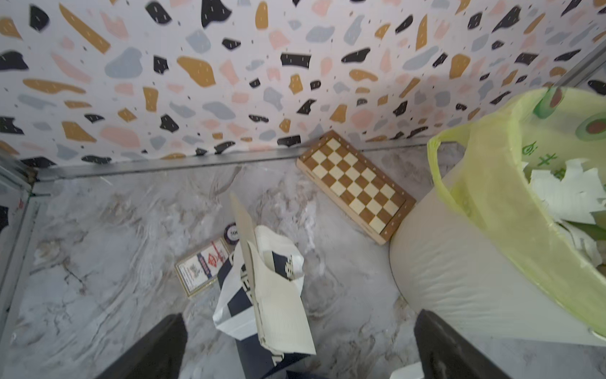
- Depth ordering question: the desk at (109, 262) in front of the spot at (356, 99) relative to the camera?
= Yes.
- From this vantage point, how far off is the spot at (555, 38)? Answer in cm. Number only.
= 51.6
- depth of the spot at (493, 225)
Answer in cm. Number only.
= 23.7
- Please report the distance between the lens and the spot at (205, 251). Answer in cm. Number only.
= 42.0
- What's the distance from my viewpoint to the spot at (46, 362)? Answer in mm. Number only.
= 339
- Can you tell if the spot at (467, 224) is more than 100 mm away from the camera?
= Yes.
